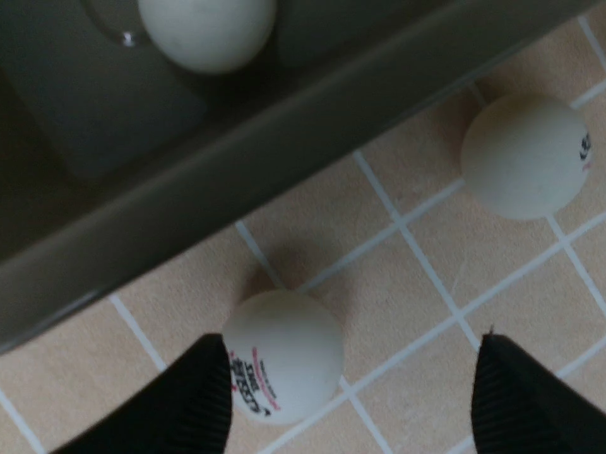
[INFO] far object point (474, 357) vs point (96, 280): point (474, 357)
[INFO] far object point (218, 174) vs point (4, 57): point (4, 57)
[INFO] point (444, 306) depth from viewpoint (inches): 8.1
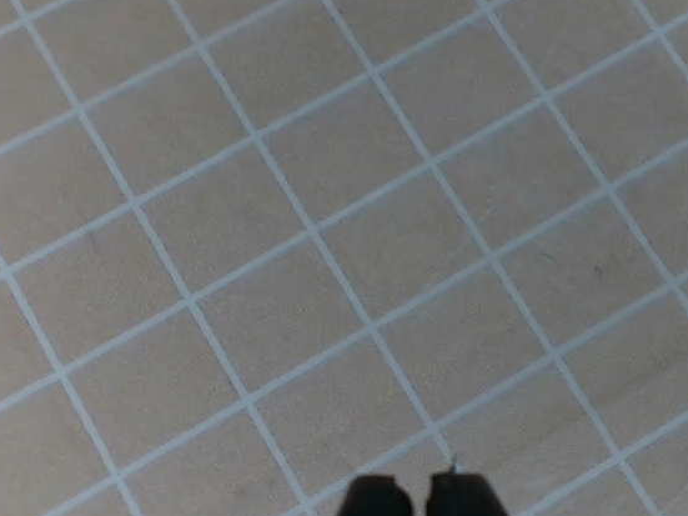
[INFO] point (536, 417) depth from viewpoint (inches): 14.7
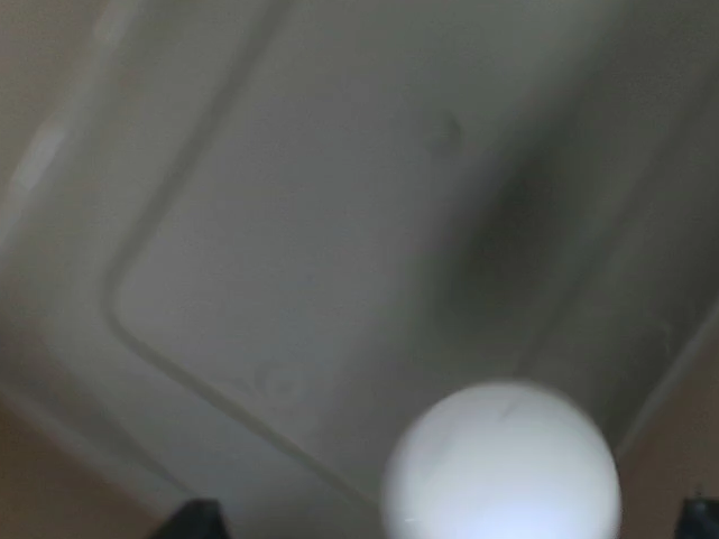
[INFO] point (687, 5) depth from viewpoint (inches): 9.9
